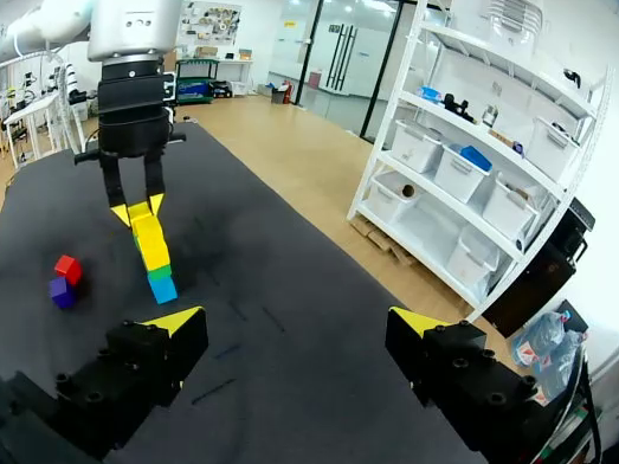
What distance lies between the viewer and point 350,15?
2569 millimetres

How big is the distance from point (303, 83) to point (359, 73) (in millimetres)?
1096

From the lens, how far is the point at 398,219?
162.3 cm

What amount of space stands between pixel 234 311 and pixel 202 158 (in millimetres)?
439

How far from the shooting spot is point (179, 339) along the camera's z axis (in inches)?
2.98

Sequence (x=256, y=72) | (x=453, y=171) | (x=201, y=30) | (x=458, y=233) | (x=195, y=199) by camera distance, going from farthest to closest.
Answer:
1. (x=256, y=72)
2. (x=201, y=30)
3. (x=458, y=233)
4. (x=453, y=171)
5. (x=195, y=199)

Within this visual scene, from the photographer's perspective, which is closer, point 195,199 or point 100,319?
point 100,319

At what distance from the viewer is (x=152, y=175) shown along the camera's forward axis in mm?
246

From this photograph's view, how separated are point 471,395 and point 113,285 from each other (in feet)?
1.284

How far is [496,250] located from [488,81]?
3.637ft

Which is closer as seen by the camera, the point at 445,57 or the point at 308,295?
the point at 308,295

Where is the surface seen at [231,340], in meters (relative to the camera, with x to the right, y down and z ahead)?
(-0.094, 0.132, 0.273)

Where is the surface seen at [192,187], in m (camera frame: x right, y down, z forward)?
(-0.245, -0.092, 0.478)

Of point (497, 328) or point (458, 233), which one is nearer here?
point (497, 328)

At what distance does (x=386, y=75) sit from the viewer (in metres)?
2.715

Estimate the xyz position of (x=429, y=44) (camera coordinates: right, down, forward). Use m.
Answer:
(0.826, -1.269, 1.201)

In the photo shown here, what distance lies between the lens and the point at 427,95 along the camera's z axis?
45.00 inches

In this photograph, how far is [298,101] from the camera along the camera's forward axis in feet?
12.796

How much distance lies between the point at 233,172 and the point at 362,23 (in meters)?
3.528

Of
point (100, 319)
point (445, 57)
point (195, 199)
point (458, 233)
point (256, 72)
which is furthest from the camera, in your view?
point (256, 72)

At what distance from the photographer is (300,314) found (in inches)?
12.85

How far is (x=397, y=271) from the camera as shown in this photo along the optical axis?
151.4 centimetres

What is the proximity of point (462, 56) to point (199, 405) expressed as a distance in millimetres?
2019
